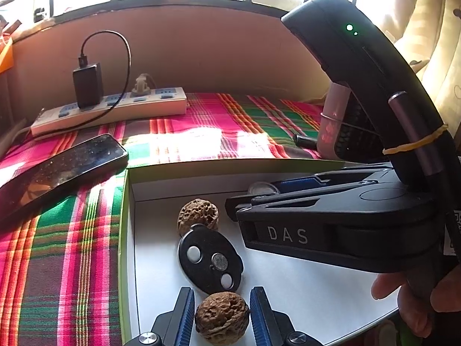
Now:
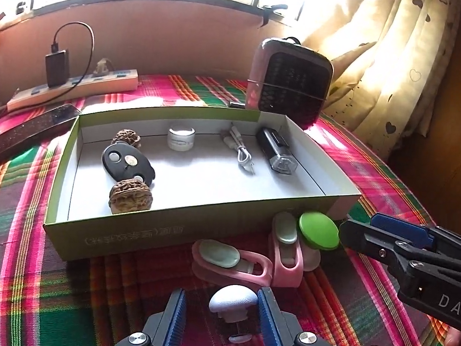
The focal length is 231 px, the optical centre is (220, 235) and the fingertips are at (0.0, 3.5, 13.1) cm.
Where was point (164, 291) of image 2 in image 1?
out of view
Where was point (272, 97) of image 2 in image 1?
[349, 138]
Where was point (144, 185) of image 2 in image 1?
[240, 303]
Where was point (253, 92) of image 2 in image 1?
[327, 129]
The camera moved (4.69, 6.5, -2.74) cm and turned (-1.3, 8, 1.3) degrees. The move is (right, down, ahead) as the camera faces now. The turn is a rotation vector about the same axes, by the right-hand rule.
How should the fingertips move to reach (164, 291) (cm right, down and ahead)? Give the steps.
In image 1: out of view, so can't triangulate
Estimated depth ≈ 12.7 cm
Right of the camera ≈ -3.2 cm
Down from the camera ≈ 3.2 cm
From the fingertips = (right, down, depth) - fingertips = (-3.2, 3.2, 12.7) - (0.0, 3.5, 13.1) = (-3.2, -0.3, -0.4) cm
Is that point where the fingertips would close? maybe
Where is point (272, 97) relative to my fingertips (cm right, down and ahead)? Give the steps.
In image 1: (349, 138)
Lens distortion: too large to triangulate
Estimated depth ≈ 26.5 cm
Right of the camera ≈ 6.9 cm
Down from the camera ≈ -18.5 cm
From the fingertips = (right, down, depth) - fingertips = (6.9, -18.5, 26.5) - (0.0, 3.5, 13.1) = (6.9, -22.0, 13.4) cm
Is that point where the fingertips would close? no
